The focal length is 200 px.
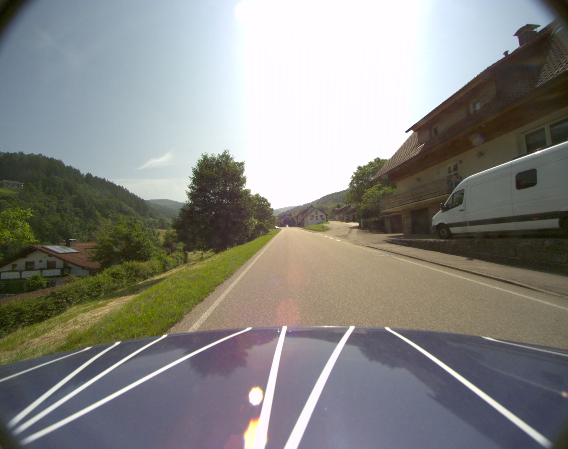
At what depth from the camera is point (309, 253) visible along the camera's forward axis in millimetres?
11685

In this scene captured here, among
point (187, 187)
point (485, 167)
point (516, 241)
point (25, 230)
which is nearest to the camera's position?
point (25, 230)

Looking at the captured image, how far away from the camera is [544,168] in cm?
559

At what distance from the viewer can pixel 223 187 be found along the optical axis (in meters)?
19.7

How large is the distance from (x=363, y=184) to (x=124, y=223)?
129ft

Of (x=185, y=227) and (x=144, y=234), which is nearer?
(x=185, y=227)

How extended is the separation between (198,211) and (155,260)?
15.0 meters

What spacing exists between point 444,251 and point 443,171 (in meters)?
8.14

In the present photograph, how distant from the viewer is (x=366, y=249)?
12805 mm

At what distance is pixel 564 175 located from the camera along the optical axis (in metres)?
5.17

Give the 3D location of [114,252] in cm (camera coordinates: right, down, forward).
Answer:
(-2344, 352, 2739)

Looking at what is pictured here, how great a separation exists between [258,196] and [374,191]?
61.1 feet

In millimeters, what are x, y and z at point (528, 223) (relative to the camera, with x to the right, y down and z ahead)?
(7281, -92, 5959)

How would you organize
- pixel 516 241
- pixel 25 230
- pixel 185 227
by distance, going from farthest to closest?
1. pixel 185 227
2. pixel 516 241
3. pixel 25 230

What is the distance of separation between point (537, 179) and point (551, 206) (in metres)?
0.86

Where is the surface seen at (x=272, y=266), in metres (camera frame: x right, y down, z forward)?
(-0.53, 1.64, 8.23)

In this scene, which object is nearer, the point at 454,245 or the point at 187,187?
the point at 454,245

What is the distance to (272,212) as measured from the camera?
118ft

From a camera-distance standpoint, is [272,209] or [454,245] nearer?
[454,245]

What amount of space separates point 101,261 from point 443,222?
120 ft

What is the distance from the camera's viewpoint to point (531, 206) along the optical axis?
19.1 ft

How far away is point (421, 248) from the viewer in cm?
1017

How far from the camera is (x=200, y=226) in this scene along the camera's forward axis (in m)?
19.1
